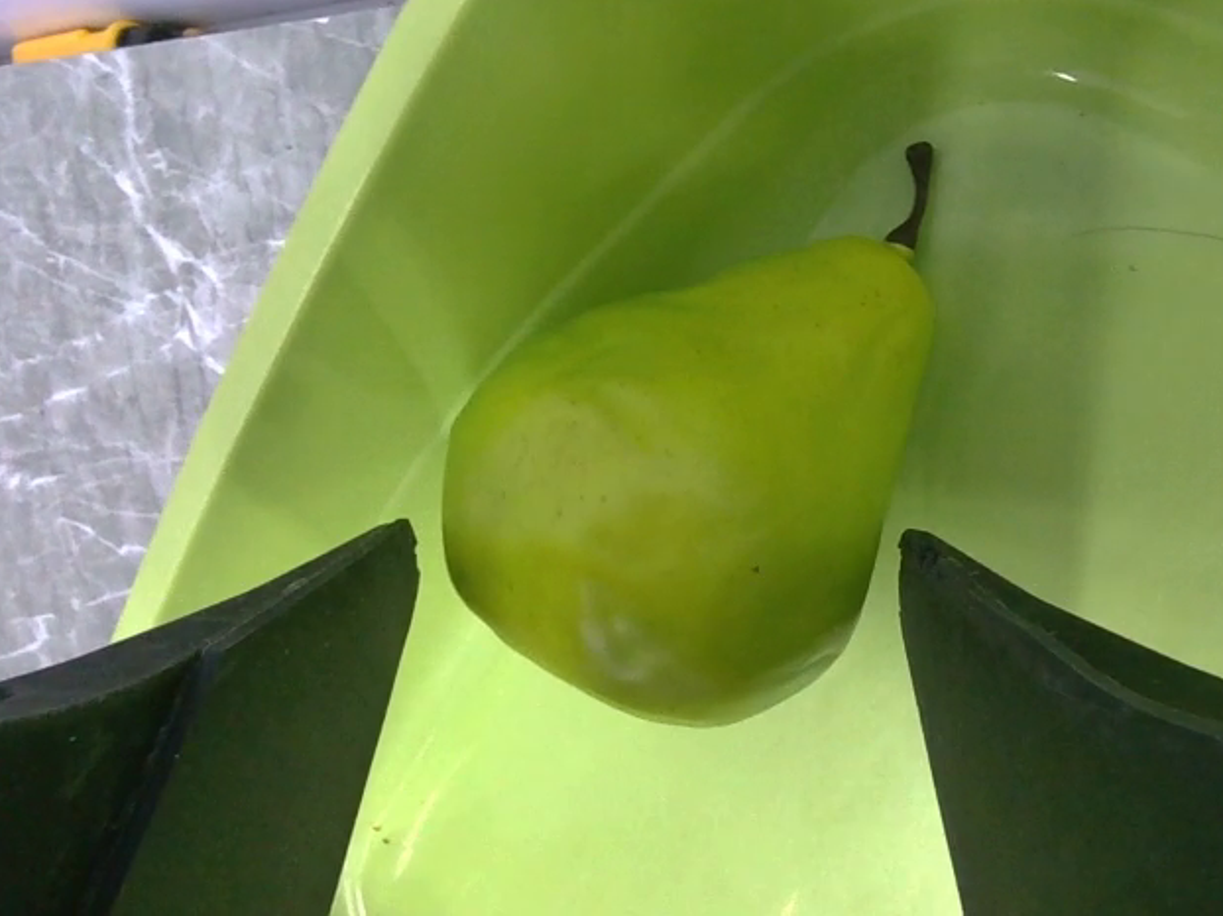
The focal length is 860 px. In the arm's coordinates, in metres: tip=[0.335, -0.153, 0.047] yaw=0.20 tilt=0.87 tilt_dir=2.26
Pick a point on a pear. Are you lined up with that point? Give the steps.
Pear: pixel (673, 458)
Spot straight below the gripper: (653, 547)
Error right in the image ≈ 0.017 m
Error up in the image ≈ 0.020 m
Image right, in the arm's axes = (cos(yaw), sin(yaw)) = (cos(0.20), sin(0.20)) = (0.980, 0.199)
Image up, in the arm's axes = (-sin(yaw), cos(yaw)) = (-0.199, 0.980)
Move = error right · image right + error up · image up = 0.017 · (0.980, 0.199) + 0.020 · (-0.199, 0.980) = (0.013, 0.023) m
Goal = tip + move = (0.335, -0.153) + (0.013, 0.023) = (0.348, -0.130) m
Distance to move = √(0.013² + 0.023²) = 0.026 m
Lined up (within 0.02 m)? 0.026 ≥ 0.02, so no
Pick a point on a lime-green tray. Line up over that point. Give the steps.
Lime-green tray: pixel (1206, 455)
Spot straight below the gripper: (653, 547)
Error right in the image ≈ 0.083 m
Error up in the image ≈ 0.018 m
Image right, in the arm's axes = (cos(yaw), sin(yaw)) = (cos(0.20), sin(0.20)) = (0.980, 0.199)
Image up, in the arm's axes = (-sin(yaw), cos(yaw)) = (-0.199, 0.980)
Move = error right · image right + error up · image up = 0.083 · (0.980, 0.199) + 0.018 · (-0.199, 0.980) = (0.078, 0.034) m
Goal = tip + move = (0.335, -0.153) + (0.078, 0.034) = (0.413, -0.119) m
Distance to move = √(0.078² + 0.034²) = 0.085 m
Lined up already (within 0.02 m)? 0.085 ≥ 0.02, so no
